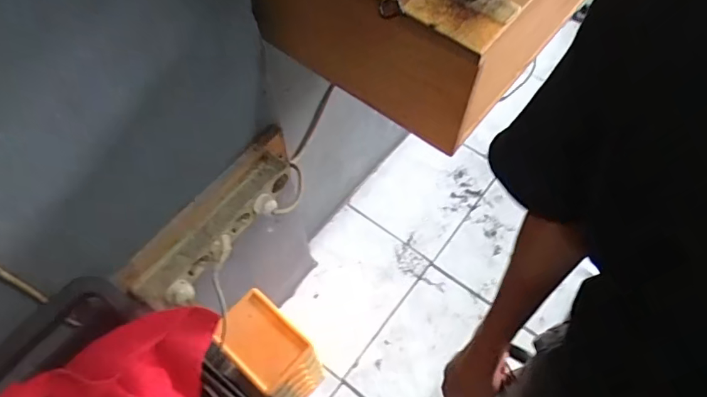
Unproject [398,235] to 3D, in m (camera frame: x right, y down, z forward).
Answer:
(0.124, 0.103, 1.375)

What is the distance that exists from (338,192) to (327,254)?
172 millimetres

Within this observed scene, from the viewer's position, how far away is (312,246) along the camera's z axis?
4.401 feet

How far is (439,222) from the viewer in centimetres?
139.3

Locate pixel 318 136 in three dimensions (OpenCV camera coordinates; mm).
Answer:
(-76, -136, 1092)

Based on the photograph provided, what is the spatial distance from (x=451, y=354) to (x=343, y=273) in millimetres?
345

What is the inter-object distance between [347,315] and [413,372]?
21.3 cm

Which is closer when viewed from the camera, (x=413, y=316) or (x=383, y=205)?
(x=413, y=316)

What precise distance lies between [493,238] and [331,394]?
0.595m

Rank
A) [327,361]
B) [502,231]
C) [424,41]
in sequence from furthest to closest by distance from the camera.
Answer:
[502,231] > [327,361] > [424,41]

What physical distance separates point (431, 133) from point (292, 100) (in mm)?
392

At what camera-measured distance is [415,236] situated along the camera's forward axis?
53.77 inches

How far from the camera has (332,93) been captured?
3.372 feet

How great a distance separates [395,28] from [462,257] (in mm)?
927

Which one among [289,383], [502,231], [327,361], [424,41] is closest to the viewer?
[424,41]

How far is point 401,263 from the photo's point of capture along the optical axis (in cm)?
134.0

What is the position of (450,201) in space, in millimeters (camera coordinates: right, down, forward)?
(279, 9, 1429)

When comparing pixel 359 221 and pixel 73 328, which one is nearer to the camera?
pixel 73 328

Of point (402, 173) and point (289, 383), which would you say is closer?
point (289, 383)

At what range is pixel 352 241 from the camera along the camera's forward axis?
137.6 centimetres

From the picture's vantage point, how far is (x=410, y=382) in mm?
1190

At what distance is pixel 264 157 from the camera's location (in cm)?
78.5

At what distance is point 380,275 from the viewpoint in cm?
132.5
